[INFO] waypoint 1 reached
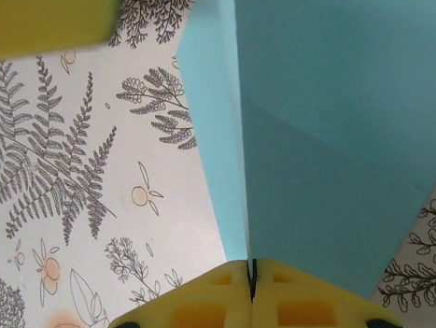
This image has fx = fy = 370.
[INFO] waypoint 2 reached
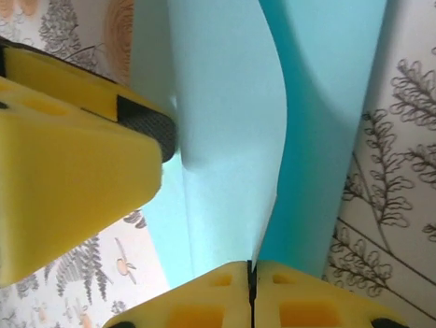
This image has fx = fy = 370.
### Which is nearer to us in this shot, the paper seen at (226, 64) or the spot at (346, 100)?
spot at (346, 100)

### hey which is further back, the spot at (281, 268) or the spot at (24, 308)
spot at (24, 308)

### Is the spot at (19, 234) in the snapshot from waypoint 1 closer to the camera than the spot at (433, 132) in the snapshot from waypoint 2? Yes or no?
no

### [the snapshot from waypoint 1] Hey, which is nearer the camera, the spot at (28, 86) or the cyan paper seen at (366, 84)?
cyan paper seen at (366, 84)

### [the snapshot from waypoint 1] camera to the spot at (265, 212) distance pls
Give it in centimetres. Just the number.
12.0

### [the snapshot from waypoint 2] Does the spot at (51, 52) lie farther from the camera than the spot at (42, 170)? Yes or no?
yes

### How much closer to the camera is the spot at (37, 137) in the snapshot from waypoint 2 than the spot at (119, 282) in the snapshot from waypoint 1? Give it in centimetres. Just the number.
8.9

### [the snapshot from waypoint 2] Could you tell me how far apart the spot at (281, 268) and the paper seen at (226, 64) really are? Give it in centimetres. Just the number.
5.7

